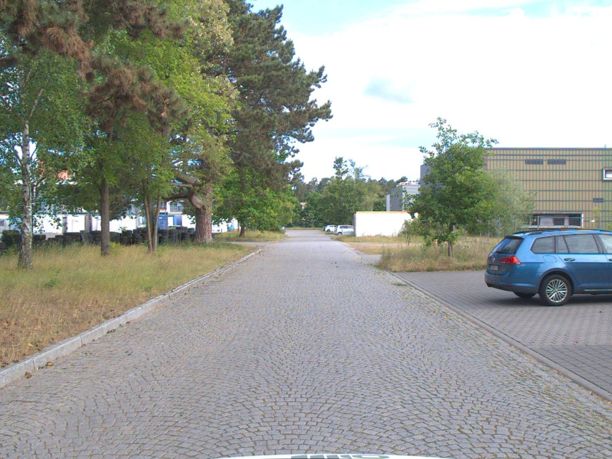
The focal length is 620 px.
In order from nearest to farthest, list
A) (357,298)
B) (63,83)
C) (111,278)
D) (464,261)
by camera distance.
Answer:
(111,278) < (357,298) < (63,83) < (464,261)

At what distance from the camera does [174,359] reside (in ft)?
24.1

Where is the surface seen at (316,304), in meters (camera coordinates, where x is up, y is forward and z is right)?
(-1.43, 12.36, 0.21)

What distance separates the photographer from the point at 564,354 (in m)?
8.14

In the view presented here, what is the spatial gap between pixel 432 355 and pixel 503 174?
5766 centimetres

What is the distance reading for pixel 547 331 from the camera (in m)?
9.78

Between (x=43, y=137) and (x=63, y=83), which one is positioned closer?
(x=63, y=83)

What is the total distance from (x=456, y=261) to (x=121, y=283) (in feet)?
44.9

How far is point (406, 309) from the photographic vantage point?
11983 millimetres

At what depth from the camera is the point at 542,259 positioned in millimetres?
12660

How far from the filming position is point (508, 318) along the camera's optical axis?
1116cm

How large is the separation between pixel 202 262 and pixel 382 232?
133 ft

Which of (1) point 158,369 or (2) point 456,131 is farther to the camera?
(2) point 456,131

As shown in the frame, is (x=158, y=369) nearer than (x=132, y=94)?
Yes

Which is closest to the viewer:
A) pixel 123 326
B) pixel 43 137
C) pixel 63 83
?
pixel 123 326

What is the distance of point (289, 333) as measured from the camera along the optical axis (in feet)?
29.6

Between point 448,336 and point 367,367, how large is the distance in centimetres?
273

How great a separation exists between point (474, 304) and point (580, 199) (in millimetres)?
69016

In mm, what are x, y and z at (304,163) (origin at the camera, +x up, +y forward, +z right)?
(4247, 41693, -123)

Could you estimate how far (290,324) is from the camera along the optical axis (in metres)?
9.73

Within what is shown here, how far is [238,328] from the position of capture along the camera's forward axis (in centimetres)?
927

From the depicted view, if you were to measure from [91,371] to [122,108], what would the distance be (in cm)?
620

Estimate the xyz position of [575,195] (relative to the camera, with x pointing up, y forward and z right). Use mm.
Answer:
(3952, 75126, 32816)
